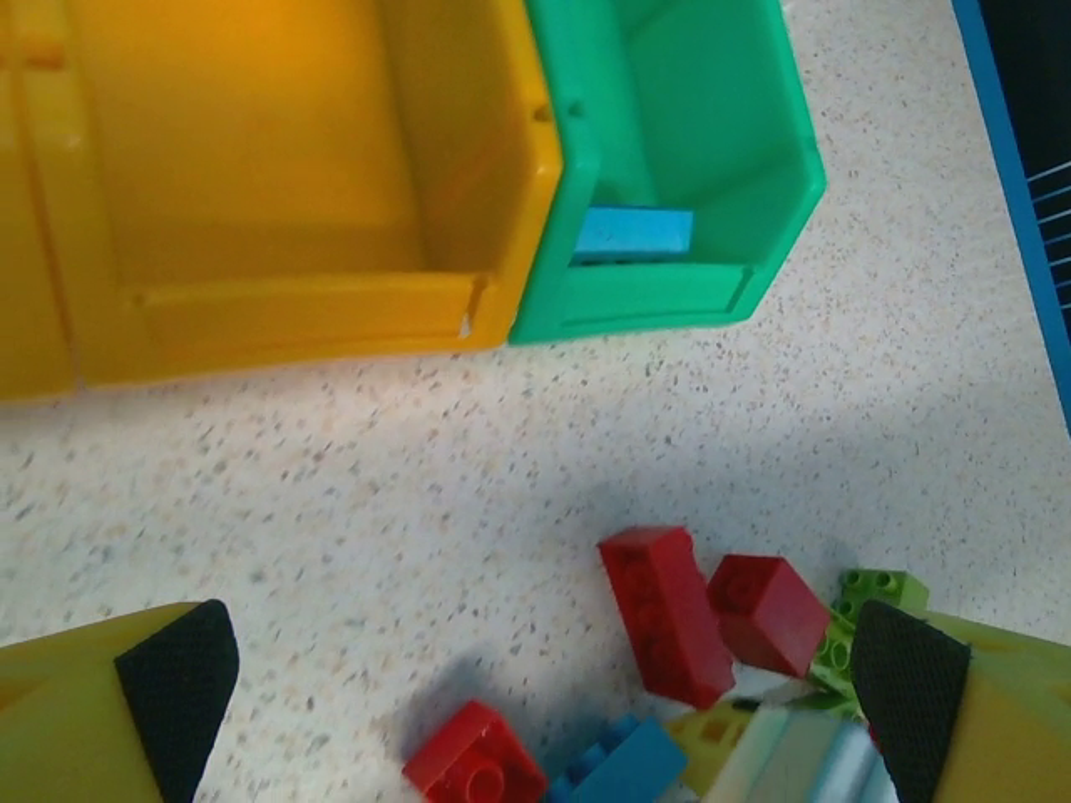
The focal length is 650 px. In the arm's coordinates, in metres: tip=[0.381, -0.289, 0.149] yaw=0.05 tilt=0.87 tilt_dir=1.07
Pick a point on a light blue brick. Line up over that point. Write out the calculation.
Light blue brick: at (635, 231)
Going straight down, the gripper lands at: (320, 591)
Offset right in the image ≈ 0.096 m
Offset up in the image ≈ 0.131 m
Image right, in the arm's axes = (cos(yaw), sin(yaw)) = (cos(0.05), sin(0.05)) = (0.999, 0.050)
Image up, in the arm's axes = (-sin(yaw), cos(yaw)) = (-0.050, 0.999)
Move = offset right * image right + offset up * image up = 0.096 * (0.999, 0.050) + 0.131 * (-0.050, 0.999) = (0.089, 0.136) m
Goal = tip + move = (0.381, -0.289) + (0.089, 0.136) = (0.470, -0.153) m
Length of the move = sqrt(0.089^2 + 0.136^2) = 0.163 m
Lined up to begin with (within 0.02 m)? 0.163 >= 0.02, so no
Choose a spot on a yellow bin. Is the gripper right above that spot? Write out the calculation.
Yellow bin: at (253, 320)
Going straight down, the gripper lands at: (320, 591)
Offset right in the image ≈ -0.032 m
Offset up in the image ≈ 0.072 m
Image right, in the arm's axes = (cos(yaw), sin(yaw)) = (cos(0.05), sin(0.05)) = (0.999, 0.050)
Image up, in the arm's axes = (-sin(yaw), cos(yaw)) = (-0.050, 0.999)
Move = offset right * image right + offset up * image up = -0.032 * (0.999, 0.050) + 0.072 * (-0.050, 0.999) = (-0.036, 0.070) m
Goal = tip + move = (0.381, -0.289) + (-0.036, 0.070) = (0.345, -0.219) m
Length of the move = sqrt((-0.036)^2 + 0.070^2) = 0.079 m
Lined up (within 0.02 m)? 0.079 >= 0.02, so no
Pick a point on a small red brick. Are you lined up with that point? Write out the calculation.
Small red brick: at (472, 762)
Going straight down, the gripper lands at: (320, 591)
Offset right in the image ≈ 0.045 m
Offset up in the image ≈ -0.050 m
Image right, in the arm's axes = (cos(yaw), sin(yaw)) = (cos(0.05), sin(0.05)) = (0.999, 0.050)
Image up, in the arm's axes = (-sin(yaw), cos(yaw)) = (-0.050, 0.999)
Move = offset right * image right + offset up * image up = 0.045 * (0.999, 0.050) + (-0.050) * (-0.050, 0.999) = (0.047, -0.048) m
Goal = tip + move = (0.381, -0.289) + (0.047, -0.048) = (0.428, -0.337) m
Length of the move = sqrt(0.047^2 + (-0.048)^2) = 0.067 m
Lined up (within 0.02 m)? 0.067 >= 0.02, so no
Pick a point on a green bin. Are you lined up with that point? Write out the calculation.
Green bin: at (703, 117)
Going straight down, the gripper lands at: (320, 591)
Offset right in the image ≈ 0.132 m
Offset up in the image ≈ 0.193 m
Image right, in the arm's axes = (cos(yaw), sin(yaw)) = (cos(0.05), sin(0.05)) = (0.999, 0.050)
Image up, in the arm's axes = (-sin(yaw), cos(yaw)) = (-0.050, 0.999)
Move = offset right * image right + offset up * image up = 0.132 * (0.999, 0.050) + 0.193 * (-0.050, 0.999) = (0.122, 0.199) m
Goal = tip + move = (0.381, -0.289) + (0.122, 0.199) = (0.503, -0.090) m
Length of the move = sqrt(0.122^2 + 0.199^2) = 0.233 m
Lined up (within 0.02 m)? 0.233 >= 0.02, so no
